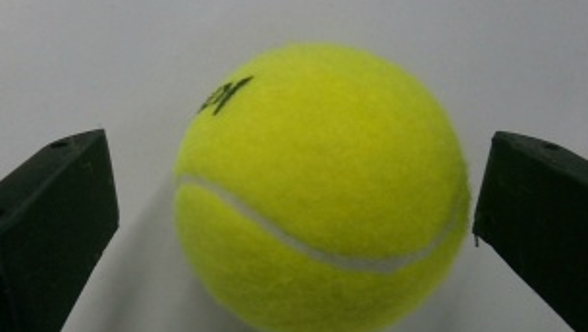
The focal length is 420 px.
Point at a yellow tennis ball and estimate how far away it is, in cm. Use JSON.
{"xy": [322, 192], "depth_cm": 6.8}
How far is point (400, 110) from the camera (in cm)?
7.5
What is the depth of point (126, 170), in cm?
13.0
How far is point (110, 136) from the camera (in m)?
0.132
